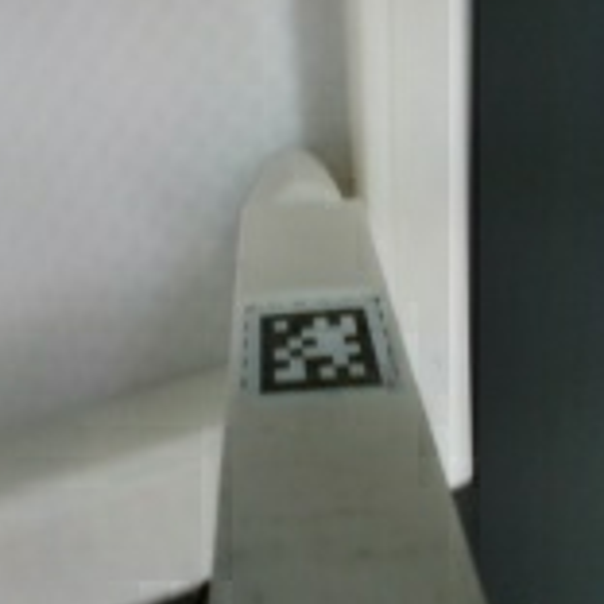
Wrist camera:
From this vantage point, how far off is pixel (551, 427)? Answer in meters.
Pixel (551, 427) sits about 0.218 meters away.
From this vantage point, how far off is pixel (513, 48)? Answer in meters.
Pixel (513, 48) sits about 0.191 meters away.
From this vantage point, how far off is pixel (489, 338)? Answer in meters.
Pixel (489, 338) sits about 0.209 meters away.
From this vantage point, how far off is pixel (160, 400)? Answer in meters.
Pixel (160, 400) sits about 0.190 meters away.
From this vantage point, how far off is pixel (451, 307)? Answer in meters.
Pixel (451, 307) sits about 0.175 meters away.
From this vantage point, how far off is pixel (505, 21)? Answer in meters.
Pixel (505, 21) sits about 0.189 meters away.
